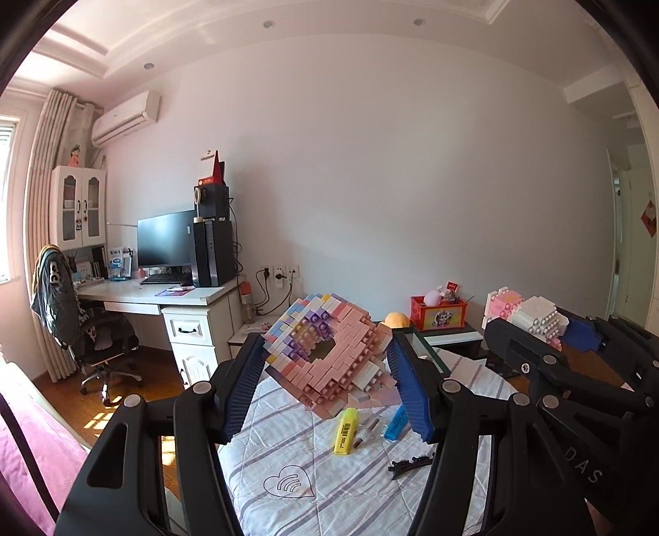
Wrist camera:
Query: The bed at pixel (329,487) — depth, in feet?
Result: 0.8 feet
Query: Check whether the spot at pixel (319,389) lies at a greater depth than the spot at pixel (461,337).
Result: nope
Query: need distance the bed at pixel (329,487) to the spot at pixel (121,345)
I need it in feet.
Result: 5.7 feet
